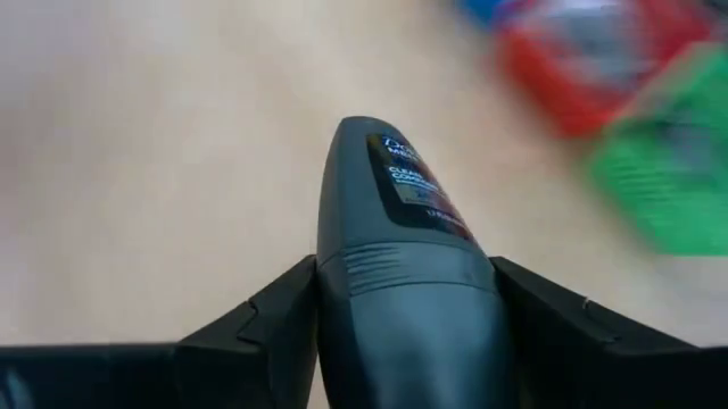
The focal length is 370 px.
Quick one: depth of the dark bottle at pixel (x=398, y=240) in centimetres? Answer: 8.0 cm
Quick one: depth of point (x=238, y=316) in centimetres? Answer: 6.9 cm
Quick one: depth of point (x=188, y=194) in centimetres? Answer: 20.7 cm
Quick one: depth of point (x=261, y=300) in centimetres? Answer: 7.6 cm
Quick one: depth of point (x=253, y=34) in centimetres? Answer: 25.6 cm
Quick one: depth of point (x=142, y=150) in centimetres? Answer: 20.9 cm
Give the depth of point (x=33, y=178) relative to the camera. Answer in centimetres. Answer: 19.0 cm
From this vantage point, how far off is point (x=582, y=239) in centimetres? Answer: 26.6 cm
